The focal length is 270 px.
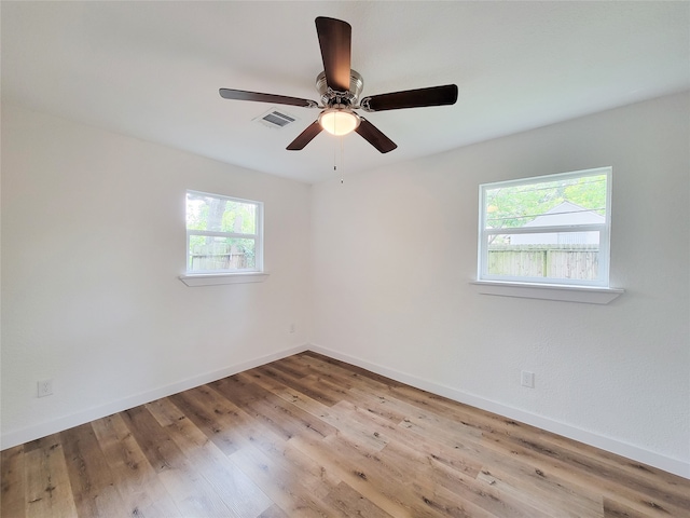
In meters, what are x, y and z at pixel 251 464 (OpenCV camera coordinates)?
(-0.61, 1.34, 1.76)

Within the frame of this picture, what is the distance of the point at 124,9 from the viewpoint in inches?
45.4

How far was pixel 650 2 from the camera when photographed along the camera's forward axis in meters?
1.11

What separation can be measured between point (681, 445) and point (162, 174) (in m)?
4.38

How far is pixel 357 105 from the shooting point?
1.48m

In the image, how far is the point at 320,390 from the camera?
2740 mm

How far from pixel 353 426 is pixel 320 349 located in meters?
1.66

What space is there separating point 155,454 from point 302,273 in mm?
2410

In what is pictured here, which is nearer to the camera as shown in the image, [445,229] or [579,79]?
[579,79]

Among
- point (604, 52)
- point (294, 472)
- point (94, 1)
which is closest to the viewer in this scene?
point (94, 1)

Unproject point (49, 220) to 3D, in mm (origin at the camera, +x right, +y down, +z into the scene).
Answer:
(-2220, -287, 2029)

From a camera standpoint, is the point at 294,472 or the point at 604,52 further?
the point at 294,472

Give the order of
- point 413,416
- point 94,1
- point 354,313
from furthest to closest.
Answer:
point 354,313 → point 413,416 → point 94,1

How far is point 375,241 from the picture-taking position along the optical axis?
316 cm

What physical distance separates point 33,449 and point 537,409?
12.2ft

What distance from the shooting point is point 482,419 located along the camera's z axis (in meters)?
2.27

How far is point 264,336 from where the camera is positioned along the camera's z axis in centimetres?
342

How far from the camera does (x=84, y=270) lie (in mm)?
2174

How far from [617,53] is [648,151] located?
0.81 meters

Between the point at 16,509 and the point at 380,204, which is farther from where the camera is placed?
the point at 380,204

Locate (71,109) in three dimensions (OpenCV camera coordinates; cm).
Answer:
(-195, -107, 193)

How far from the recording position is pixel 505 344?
2312 millimetres

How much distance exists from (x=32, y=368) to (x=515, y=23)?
3.64 m
